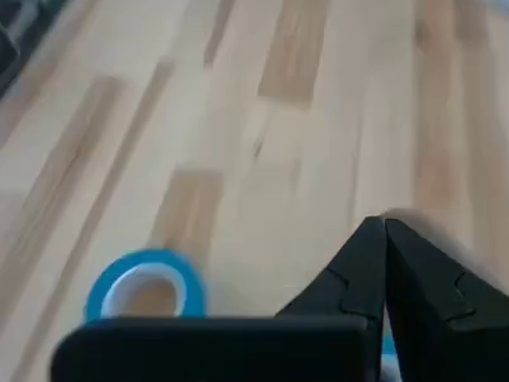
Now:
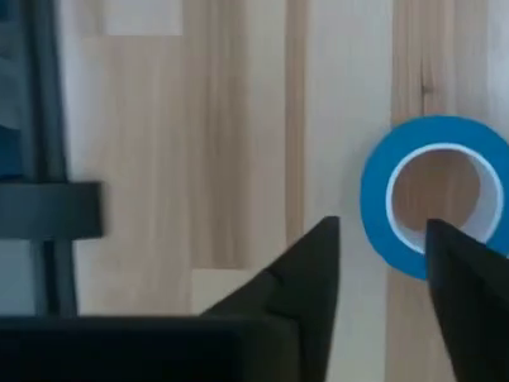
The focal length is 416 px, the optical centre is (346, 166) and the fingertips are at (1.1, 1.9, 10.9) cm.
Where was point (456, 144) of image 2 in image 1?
[168, 265]
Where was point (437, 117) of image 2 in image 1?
[165, 250]
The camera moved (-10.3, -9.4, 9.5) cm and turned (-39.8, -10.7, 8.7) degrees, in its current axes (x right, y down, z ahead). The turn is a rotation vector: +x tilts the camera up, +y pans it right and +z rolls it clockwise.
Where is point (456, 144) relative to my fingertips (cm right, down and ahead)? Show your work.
Same point in image 1: (168, 265)
Lens distortion: small
Corrected for the turn = (168, 265) rotated by (39.8, 10.7, -8.7) degrees = (242, -16)
Disparity in x = 242 - 456 = -214 px
Pixels from centre = 242 - 346 = -104 px
Depth = (focal length * move right - pixels from centre * move ahead) / disparity = (416 * (-10.3) - (-104) * 9.5) / (-214) = (-4284.8 - (-988)) / (-214) = -3296.8 / (-214) = 15.4 cm
Right of the camera = (x - centre x) * depth / focal length = (456 - 346) * 15.4 / 416 = 4.1 cm
Down from the camera = (y - centre y) * depth / focal length = (144 - 166) * 15.4 / 416 = -0.8 cm
Offset = (right, down, depth) - fingertips = (4.1, -0.8, 15.4) - (1.1, 1.9, 10.9) = (3.0, -2.7, 4.5) cm
Between the fingers? no
